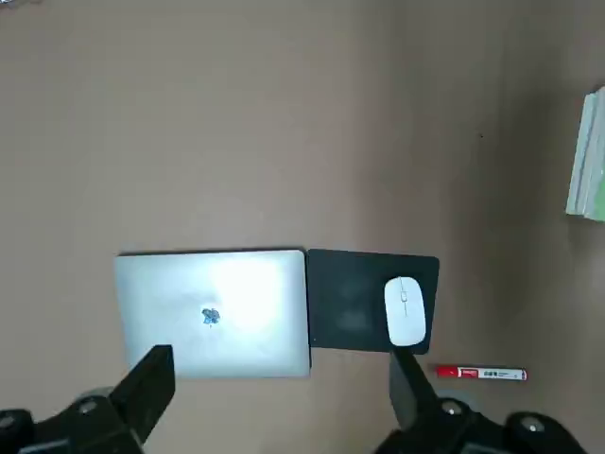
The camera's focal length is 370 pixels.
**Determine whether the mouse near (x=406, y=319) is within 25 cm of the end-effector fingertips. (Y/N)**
N.

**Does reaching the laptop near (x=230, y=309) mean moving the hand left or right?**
It's left for the laptop near (x=230, y=309).

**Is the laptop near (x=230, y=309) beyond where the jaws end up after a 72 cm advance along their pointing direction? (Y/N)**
N.

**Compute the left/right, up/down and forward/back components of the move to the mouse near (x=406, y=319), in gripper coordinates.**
The hand-frame displacement from the fingertips to the mouse near (x=406, y=319) is 15.9 cm right, 13.3 cm down and 39.4 cm forward.

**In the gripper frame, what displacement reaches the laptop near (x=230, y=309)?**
Move the gripper 11.7 cm left, 12.7 cm down and 41.5 cm forward.

